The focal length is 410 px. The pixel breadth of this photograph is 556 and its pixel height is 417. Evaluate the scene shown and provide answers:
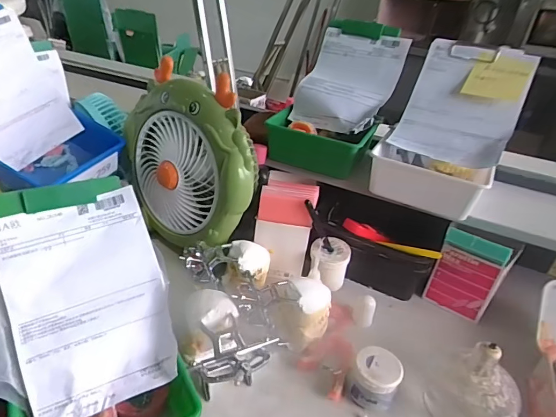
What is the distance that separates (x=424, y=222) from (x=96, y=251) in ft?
1.524

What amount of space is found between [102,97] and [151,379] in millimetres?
507

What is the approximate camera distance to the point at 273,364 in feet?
1.586

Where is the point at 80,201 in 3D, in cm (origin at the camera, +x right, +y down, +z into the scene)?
(-21.1, -0.7, 41.9)

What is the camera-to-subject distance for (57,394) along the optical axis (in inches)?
14.15

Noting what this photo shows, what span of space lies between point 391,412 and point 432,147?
343mm

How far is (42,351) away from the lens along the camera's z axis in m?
0.367

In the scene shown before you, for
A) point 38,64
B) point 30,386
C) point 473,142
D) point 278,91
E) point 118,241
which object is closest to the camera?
point 30,386

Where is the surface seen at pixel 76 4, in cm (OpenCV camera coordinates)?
(-62.2, -62.8, 120.7)

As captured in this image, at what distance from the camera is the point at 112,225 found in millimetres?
424

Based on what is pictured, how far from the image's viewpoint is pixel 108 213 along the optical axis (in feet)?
1.399

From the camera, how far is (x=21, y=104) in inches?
23.73

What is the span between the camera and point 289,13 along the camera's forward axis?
0.864 metres

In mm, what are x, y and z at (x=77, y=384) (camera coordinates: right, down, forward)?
(-187, 164, 364)

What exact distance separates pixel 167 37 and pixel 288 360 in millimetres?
2186

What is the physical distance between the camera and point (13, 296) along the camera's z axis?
1.229 feet

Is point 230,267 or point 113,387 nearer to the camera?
point 113,387

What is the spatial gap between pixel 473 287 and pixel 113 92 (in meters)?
1.022

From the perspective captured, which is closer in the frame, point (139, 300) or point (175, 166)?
point (139, 300)

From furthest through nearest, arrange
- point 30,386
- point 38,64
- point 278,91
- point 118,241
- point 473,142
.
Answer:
point 278,91, point 38,64, point 473,142, point 118,241, point 30,386

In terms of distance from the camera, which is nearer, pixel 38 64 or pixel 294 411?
pixel 294 411

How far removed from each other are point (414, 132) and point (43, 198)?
0.490 m

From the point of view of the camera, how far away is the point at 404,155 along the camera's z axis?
639 millimetres
